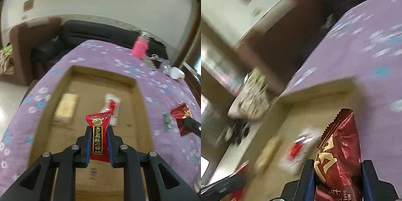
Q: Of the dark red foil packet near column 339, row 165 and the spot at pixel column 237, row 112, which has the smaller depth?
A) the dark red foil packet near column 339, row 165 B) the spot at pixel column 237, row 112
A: A)
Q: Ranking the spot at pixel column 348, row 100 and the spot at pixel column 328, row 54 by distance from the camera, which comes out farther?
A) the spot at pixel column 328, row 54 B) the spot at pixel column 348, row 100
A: A)
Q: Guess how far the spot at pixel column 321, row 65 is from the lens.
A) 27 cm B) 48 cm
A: B)
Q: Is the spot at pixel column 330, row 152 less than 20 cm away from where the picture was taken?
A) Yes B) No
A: A)
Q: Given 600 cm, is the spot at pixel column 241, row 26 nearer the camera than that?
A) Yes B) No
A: A)
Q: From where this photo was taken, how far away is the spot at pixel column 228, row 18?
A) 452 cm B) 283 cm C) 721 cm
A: B)
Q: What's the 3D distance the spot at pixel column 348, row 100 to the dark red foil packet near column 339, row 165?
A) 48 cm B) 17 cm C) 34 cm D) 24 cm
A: B)
